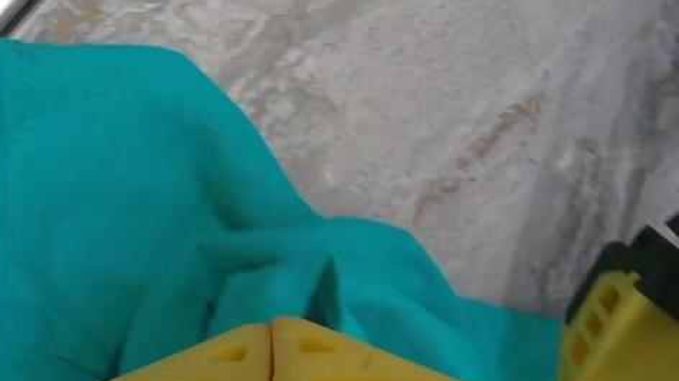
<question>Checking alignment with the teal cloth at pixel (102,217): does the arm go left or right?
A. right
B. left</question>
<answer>B</answer>
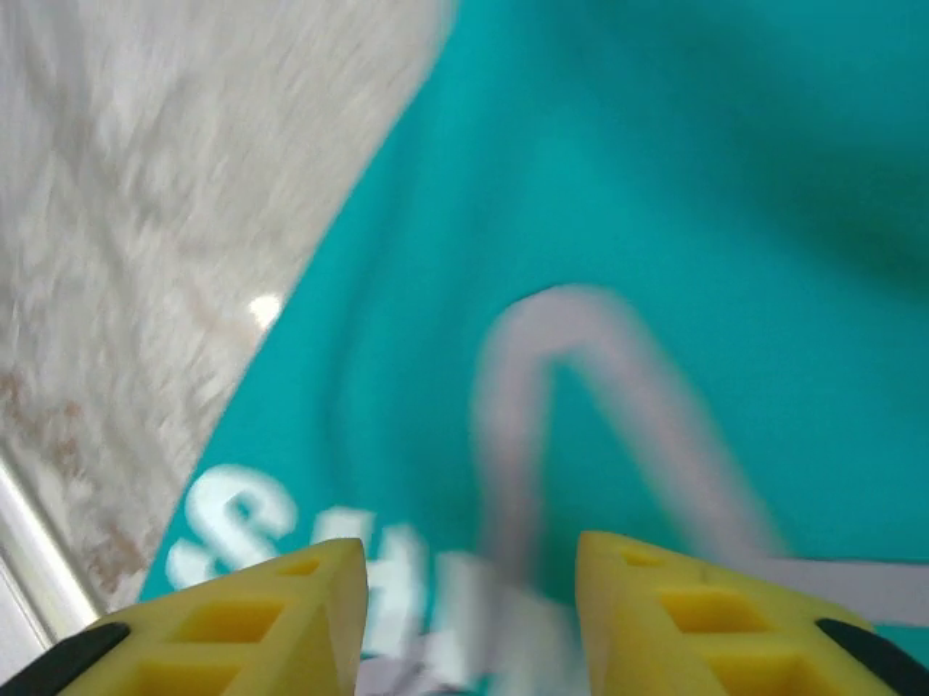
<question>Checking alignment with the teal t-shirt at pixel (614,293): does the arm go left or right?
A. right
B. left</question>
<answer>A</answer>
